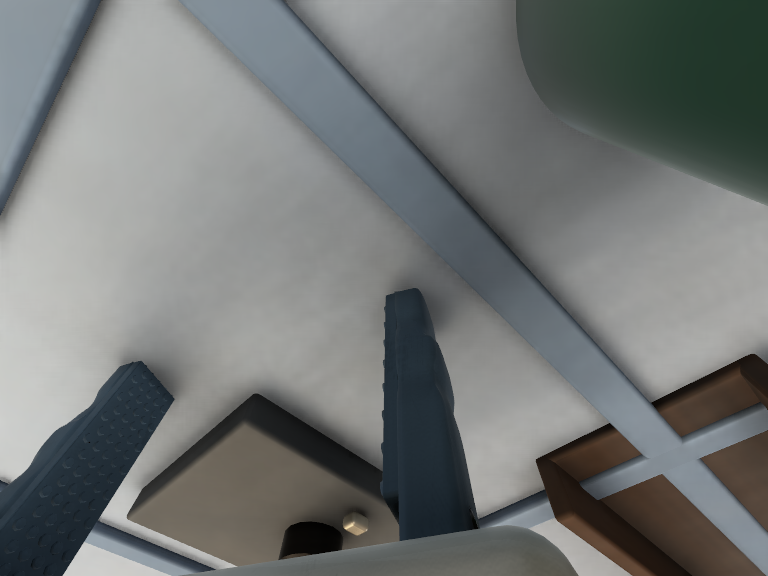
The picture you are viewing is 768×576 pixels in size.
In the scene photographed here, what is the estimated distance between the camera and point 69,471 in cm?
10.9

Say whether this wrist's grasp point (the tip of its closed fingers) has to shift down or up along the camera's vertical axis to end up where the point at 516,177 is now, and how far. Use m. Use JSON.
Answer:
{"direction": "up", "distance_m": 0.038}

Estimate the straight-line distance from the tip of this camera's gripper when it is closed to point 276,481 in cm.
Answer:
8.9

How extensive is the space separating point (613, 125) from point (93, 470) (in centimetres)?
16.1

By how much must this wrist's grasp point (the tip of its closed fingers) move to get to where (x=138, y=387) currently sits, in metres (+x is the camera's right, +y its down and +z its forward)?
(-0.093, 0.029, 0.002)

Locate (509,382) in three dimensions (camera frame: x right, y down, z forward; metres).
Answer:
(0.047, 0.036, 0.143)

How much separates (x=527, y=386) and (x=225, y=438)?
11.7 cm

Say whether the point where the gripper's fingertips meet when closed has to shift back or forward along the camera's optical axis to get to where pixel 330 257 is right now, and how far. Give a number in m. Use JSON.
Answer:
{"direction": "back", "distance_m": 0.019}

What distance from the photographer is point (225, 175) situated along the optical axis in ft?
0.35

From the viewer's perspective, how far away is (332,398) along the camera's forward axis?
150 millimetres

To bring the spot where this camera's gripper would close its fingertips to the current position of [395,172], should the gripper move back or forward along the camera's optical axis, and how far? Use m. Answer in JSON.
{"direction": "back", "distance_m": 0.039}

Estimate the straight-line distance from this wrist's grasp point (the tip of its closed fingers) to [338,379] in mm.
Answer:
35

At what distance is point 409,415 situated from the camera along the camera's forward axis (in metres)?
0.08

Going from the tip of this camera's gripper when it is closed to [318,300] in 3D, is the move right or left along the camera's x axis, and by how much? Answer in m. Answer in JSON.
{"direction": "left", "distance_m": 0.025}

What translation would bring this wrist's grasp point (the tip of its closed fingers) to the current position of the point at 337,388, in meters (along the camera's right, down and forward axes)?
(-0.021, 0.032, 0.011)

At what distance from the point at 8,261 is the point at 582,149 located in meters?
0.18

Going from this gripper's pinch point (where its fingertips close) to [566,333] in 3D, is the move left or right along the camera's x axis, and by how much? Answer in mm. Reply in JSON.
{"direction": "right", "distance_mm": 56}

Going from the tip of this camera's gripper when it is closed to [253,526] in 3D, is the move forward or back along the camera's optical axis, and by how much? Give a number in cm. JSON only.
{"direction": "forward", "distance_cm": 3.9}

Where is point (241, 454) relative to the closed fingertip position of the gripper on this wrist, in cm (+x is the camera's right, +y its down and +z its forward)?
(-5.9, 5.8, 1.1)

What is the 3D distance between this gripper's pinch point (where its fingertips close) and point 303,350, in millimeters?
36
